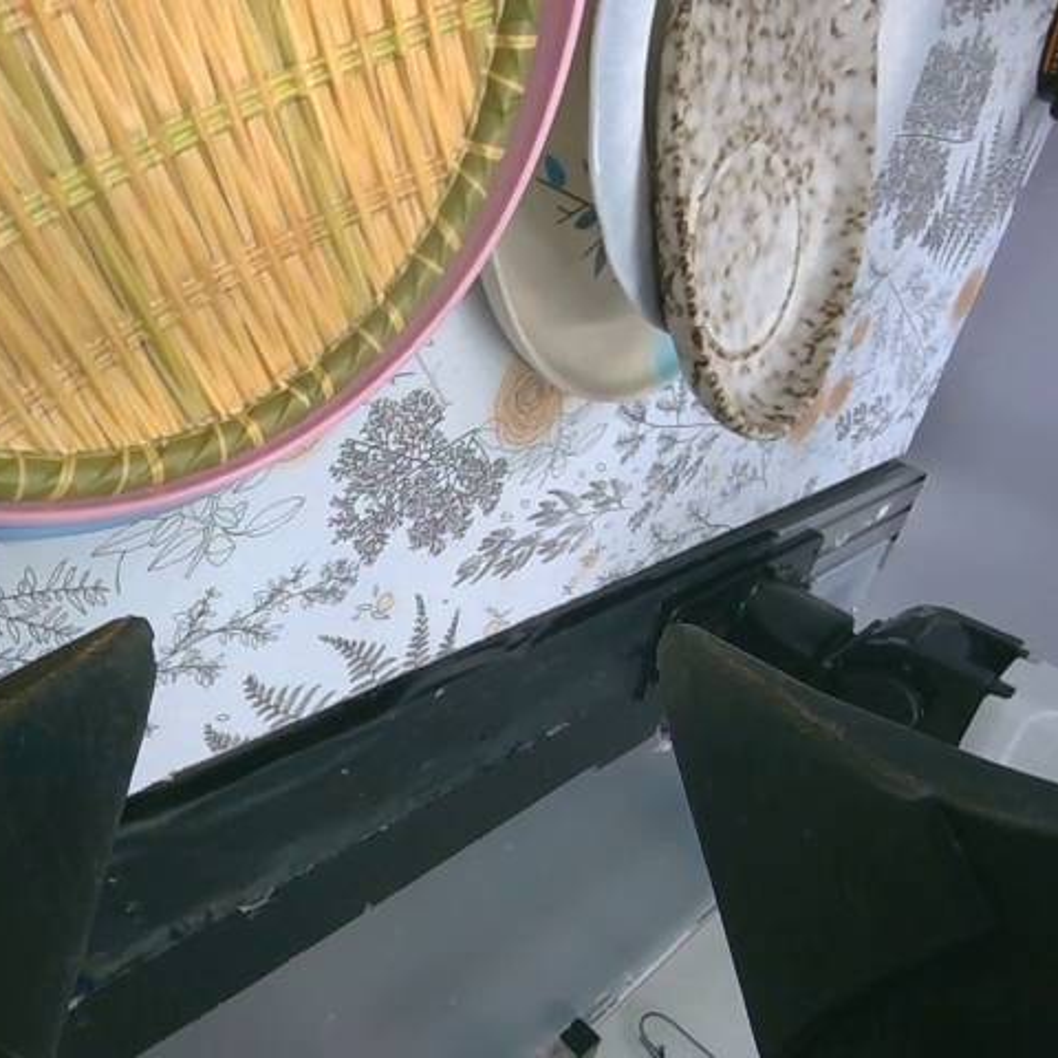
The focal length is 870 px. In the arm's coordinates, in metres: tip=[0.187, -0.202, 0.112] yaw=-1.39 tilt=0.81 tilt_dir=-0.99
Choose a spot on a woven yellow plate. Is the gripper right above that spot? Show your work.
Woven yellow plate: pixel (60, 247)
Spot straight below the gripper: (202, 500)
Gap right in the image ≈ -0.015 m
Gap up in the image ≈ 0.055 m
Image right, in the arm's axes = (cos(yaw), sin(yaw)) = (cos(-1.39), sin(-1.39)) = (0.180, -0.984)
Image up, in the arm's axes = (-sin(yaw), cos(yaw)) = (0.984, 0.180)
Move = gap right × image right + gap up × image up = -0.015 × (0.180, -0.984) + 0.055 × (0.984, 0.180) = (0.051, 0.025) m
Target = tip + move = (0.187, -0.202) + (0.051, 0.025) = (0.238, -0.177) m
Distance to move = √(0.051² + 0.025²) = 0.057 m
Lined up (within 0.02 m)? 0.057 ≥ 0.02, so no
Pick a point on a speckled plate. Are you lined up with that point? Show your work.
Speckled plate: pixel (765, 115)
Spot straight below the gripper: (202, 500)
Gap right in the image ≈ 0.193 m
Gap up in the image ≈ 0.060 m
Image right, in the arm's axes = (cos(yaw), sin(yaw)) = (cos(-1.39), sin(-1.39)) = (0.180, -0.984)
Image up, in the arm's axes = (-sin(yaw), cos(yaw)) = (0.984, 0.180)
Move = gap right × image right + gap up × image up = 0.193 × (0.180, -0.984) + 0.060 × (0.984, 0.180) = (0.094, -0.179) m
Target = tip + move = (0.187, -0.202) + (0.094, -0.179) = (0.281, -0.381) m
Distance to move = √(0.094² + (-0.179)²) = 0.202 m
Lined up (within 0.02 m)? 0.202 ≥ 0.02, so no
